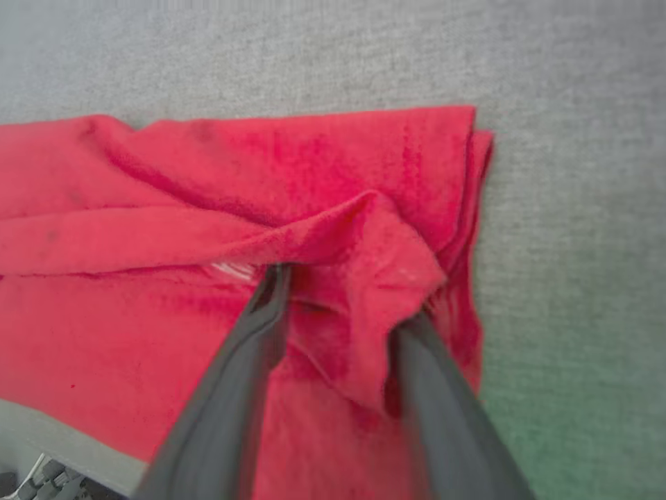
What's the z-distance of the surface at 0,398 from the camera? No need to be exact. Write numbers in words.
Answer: Nineteen centimetres.
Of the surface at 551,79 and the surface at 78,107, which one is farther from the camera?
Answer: The surface at 78,107.
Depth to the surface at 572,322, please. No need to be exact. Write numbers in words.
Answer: Eight centimetres.
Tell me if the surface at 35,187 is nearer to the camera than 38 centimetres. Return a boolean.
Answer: True
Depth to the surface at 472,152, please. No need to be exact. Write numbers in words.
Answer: Nine centimetres.
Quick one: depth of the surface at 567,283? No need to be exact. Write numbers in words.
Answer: Eight centimetres.
